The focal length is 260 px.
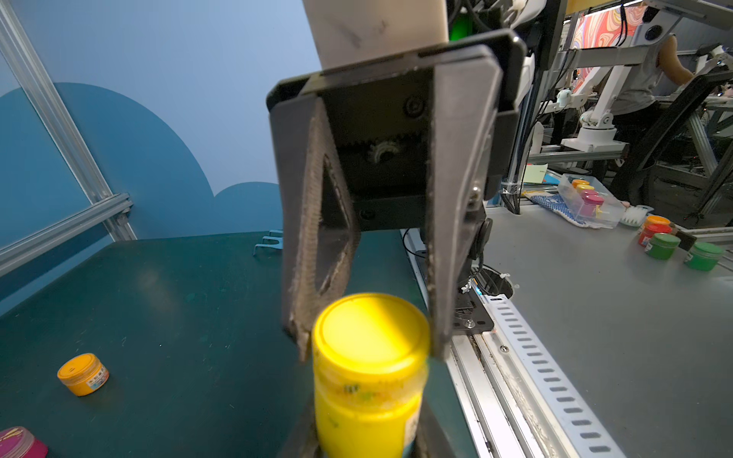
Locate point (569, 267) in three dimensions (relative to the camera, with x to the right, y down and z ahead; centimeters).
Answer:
(37.7, 3.0, 46.3)

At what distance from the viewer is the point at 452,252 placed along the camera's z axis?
0.068 m

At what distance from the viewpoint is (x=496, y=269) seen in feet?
1.509

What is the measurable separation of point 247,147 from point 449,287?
0.610 metres

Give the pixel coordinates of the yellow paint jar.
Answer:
(368,412)

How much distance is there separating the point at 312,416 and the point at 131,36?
69.5 cm

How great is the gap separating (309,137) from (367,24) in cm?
4.7

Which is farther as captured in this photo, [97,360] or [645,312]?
[645,312]

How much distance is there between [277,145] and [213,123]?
57.3 centimetres

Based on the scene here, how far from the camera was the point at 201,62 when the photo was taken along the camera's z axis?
0.490 meters

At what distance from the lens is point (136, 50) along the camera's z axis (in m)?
0.478

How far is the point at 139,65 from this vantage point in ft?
1.604

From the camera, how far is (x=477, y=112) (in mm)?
76

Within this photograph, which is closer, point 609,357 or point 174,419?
point 174,419

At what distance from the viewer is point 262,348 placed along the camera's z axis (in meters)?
0.341

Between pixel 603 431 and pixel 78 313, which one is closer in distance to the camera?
pixel 603 431

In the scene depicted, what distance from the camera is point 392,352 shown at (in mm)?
60

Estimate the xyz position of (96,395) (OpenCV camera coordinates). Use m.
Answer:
(-0.308, 0.157, 0.296)
